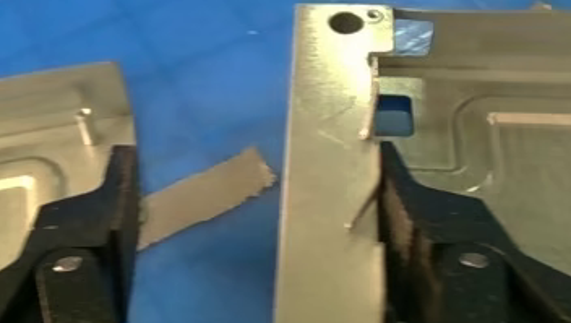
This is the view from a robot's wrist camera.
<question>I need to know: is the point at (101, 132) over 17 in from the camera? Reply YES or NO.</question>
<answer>NO</answer>
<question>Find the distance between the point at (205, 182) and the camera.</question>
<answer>I'd say 7 in.</answer>
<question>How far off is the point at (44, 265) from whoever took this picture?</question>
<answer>That's 4 in.</answer>
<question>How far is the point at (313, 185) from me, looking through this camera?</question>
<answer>Close to 6 in.</answer>
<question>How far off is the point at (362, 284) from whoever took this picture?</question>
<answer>Approximately 6 in.</answer>
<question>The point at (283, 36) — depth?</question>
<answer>Approximately 9 in.</answer>
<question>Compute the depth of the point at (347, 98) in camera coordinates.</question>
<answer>The point at (347, 98) sits about 7 in away.</answer>
